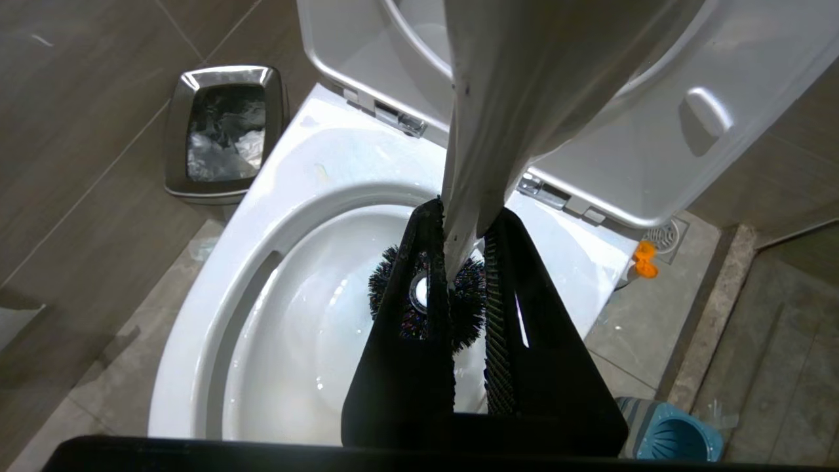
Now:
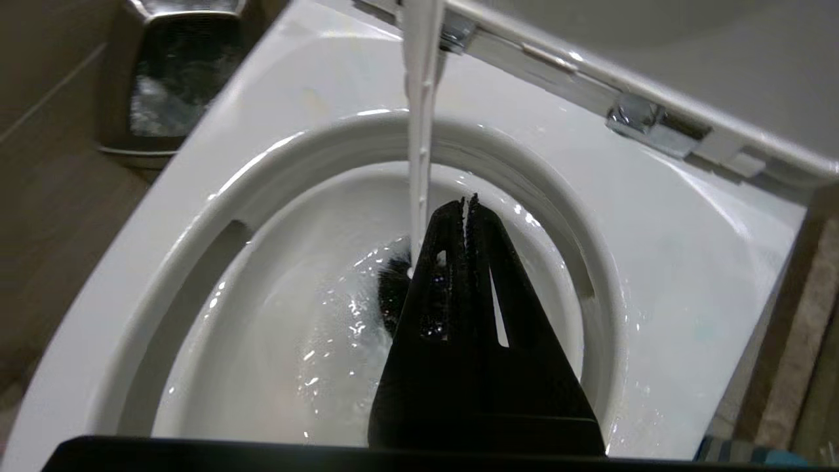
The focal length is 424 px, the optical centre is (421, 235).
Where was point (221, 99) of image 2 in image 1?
[261, 172]
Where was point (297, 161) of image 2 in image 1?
[313, 211]
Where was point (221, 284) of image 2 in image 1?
[265, 291]
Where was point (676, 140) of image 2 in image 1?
[554, 199]
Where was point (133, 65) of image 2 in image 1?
[187, 126]
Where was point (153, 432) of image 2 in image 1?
[227, 387]
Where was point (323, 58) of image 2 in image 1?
[328, 141]
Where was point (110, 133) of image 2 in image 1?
[175, 180]
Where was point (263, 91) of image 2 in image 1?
[290, 166]
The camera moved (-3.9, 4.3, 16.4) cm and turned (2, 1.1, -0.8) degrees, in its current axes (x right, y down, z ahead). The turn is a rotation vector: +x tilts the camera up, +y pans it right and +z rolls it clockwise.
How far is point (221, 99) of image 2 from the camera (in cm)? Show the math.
In image 1: (261, 172)
Lens distortion: small
Corrected for the turn = (261, 172) rotated by (-2, -1.1, 0.8) degrees = (253, 184)
Parallax in y = 184 − 99 = 85 px
Pixels from centre = 184 − 235 = -51 px
Depth = (focal length × move down − pixels from centre × move ahead) / parallax = (424 × 4.3 − (-51) × 16.4) / 85 = (1823.2 − (-836.4)) / 85 = 2659.6 / 85 = 31.3 cm
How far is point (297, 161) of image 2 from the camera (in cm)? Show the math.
In image 1: (313, 211)
Lens distortion: small
Corrected for the turn = (313, 211) rotated by (-2, -1.1, 0.8) degrees = (305, 224)
Parallax in y = 224 − 161 = 63 px
Pixels from centre = 224 − 235 = -11 px
Depth = (focal length × move down − pixels from centre × move ahead) / parallax = (424 × 4.3 − (-11) × 16.4) / 63 = (1823.2 − (-180.4)) / 63 = 2003.6 / 63 = 31.8 cm
